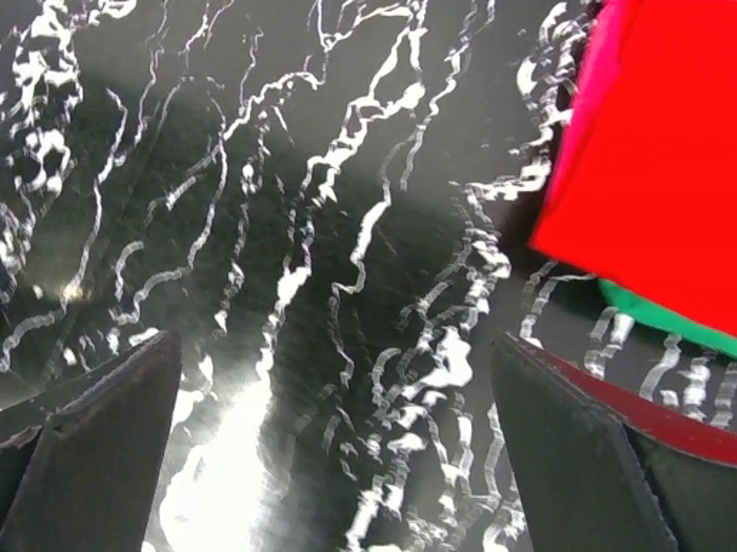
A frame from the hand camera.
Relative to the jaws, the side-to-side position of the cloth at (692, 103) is 222mm to the right.
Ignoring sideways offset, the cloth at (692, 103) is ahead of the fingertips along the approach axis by 221mm.
